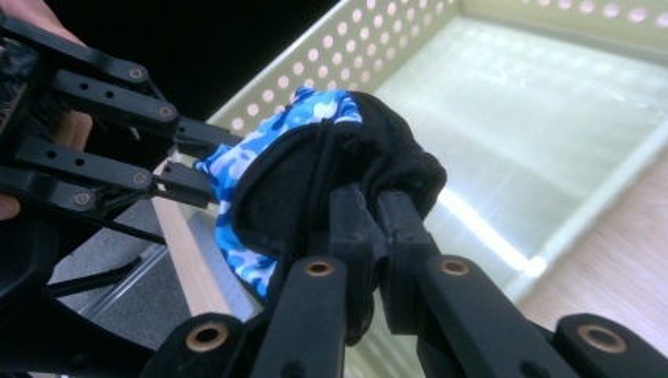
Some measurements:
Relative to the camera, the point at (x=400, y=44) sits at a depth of 29.1 cm.
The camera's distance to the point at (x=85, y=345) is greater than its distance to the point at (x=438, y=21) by 9.8 cm.
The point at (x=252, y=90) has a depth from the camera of 24.0 cm.
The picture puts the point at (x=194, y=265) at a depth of 28.9 cm.
